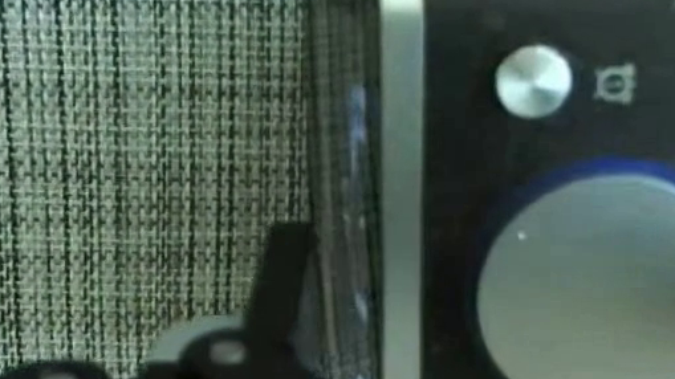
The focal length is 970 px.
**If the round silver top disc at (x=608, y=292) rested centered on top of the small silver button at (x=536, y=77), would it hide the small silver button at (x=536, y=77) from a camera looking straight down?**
yes

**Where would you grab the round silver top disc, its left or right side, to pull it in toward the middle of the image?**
left

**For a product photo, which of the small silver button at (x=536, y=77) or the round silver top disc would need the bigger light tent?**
the round silver top disc

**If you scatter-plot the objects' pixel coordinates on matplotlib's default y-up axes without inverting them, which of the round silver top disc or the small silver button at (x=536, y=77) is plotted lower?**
the small silver button

